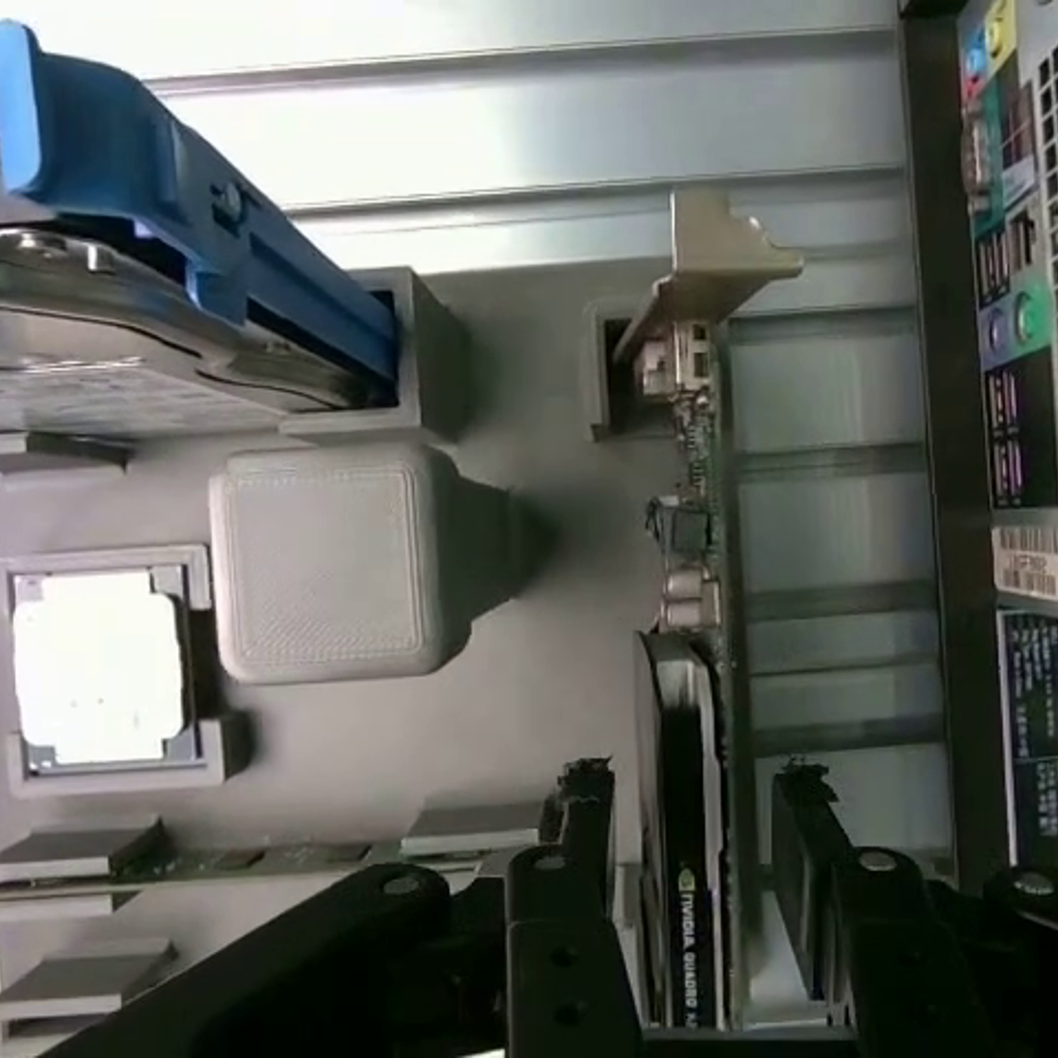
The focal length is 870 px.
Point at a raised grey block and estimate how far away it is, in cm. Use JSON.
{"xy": [331, 560], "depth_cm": 10.3}
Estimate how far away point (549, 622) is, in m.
0.244
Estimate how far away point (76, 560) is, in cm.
22.9
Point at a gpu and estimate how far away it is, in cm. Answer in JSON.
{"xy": [684, 880], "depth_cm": 17.1}
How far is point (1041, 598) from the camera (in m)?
0.209
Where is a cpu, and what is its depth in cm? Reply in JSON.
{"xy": [102, 675], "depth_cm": 22.6}
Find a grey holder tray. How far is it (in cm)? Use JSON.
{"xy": [497, 730], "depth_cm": 24.4}
